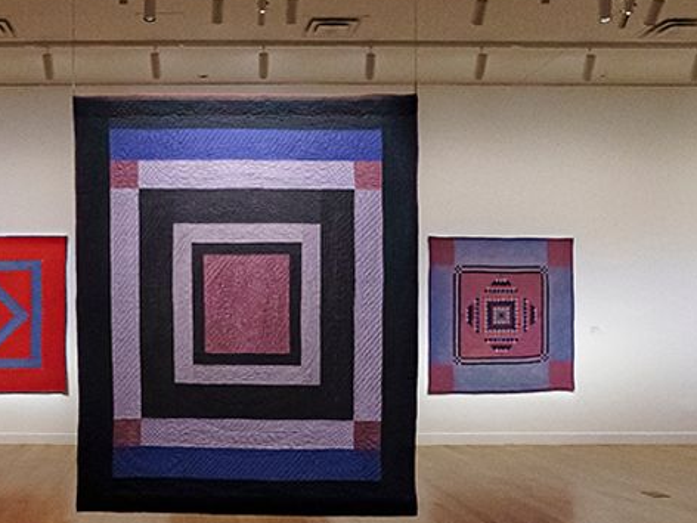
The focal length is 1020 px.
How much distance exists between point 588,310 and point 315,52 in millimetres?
3277

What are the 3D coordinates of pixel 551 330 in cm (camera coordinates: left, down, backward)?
(-172, 59, -891)

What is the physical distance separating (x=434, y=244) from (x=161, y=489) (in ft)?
18.9

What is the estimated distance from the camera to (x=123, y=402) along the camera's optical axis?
10.8ft

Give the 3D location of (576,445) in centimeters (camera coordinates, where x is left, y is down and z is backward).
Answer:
(-192, 156, -887)

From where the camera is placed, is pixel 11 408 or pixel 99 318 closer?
pixel 99 318

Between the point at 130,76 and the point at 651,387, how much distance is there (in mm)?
5182

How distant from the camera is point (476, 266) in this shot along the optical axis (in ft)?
29.1

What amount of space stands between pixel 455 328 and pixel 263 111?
5.73 meters

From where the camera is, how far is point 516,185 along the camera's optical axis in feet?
29.4

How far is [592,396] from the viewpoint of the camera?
8.95 meters

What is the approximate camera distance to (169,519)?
5614 mm

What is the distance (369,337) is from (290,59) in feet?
16.9

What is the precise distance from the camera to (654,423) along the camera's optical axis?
9.01 meters

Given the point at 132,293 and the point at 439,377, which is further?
the point at 439,377

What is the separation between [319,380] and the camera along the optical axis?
3324 millimetres

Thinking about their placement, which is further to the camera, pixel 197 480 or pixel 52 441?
pixel 52 441

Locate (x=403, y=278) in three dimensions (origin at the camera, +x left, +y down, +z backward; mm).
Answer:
(-175, 55, -3306)

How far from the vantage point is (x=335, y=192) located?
3285 mm

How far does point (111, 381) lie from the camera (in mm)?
3270

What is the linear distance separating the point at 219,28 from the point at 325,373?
14.5 feet
